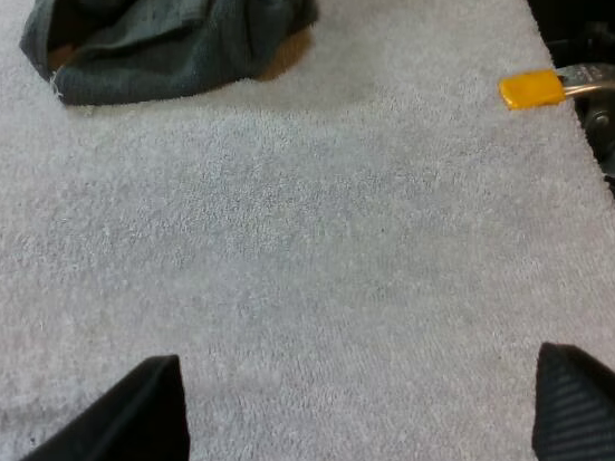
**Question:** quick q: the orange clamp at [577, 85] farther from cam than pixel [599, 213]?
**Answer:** yes

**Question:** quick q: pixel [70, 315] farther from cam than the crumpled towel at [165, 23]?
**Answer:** no

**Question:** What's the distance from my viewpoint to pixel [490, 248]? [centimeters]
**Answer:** 33.5 cm

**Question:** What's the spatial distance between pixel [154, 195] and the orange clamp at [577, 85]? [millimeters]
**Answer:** 251 mm

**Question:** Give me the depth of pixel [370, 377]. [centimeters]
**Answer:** 29.8 cm

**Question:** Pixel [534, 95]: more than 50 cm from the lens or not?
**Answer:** no

